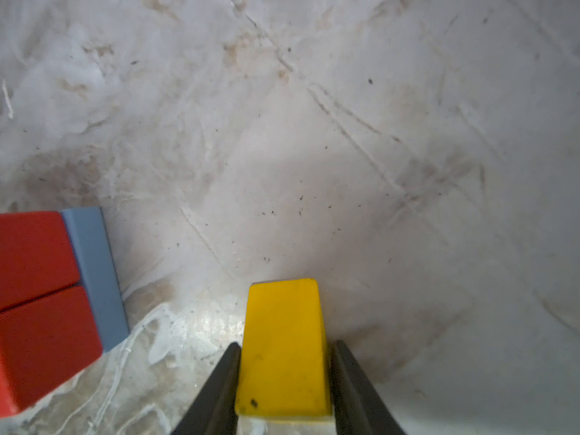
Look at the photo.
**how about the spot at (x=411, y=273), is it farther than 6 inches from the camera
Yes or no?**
no

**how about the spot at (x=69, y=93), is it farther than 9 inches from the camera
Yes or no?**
no

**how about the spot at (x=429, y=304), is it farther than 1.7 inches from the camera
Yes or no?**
yes

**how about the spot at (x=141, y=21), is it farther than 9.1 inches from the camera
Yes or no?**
no

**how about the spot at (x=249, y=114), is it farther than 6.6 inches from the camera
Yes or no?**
no

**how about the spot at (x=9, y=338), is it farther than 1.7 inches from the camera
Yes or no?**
yes

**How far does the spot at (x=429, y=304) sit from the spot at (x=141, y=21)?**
6.3 inches

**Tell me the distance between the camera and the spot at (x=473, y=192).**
3.4 inches

